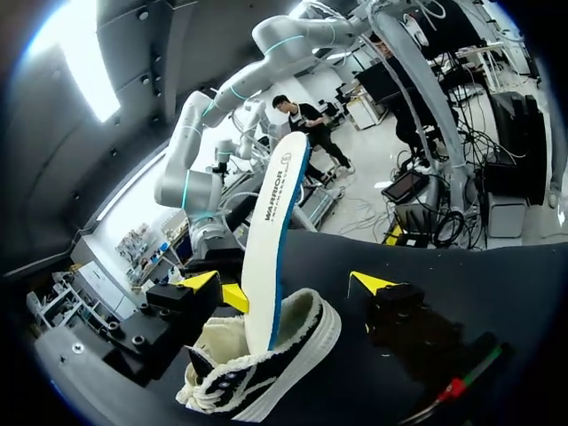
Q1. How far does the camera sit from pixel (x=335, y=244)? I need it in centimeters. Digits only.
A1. 31.2

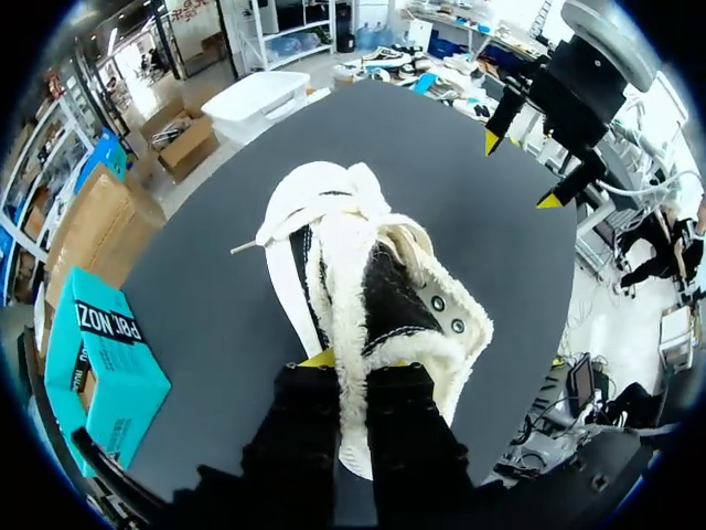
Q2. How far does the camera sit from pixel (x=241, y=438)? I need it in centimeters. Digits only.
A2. 21.3

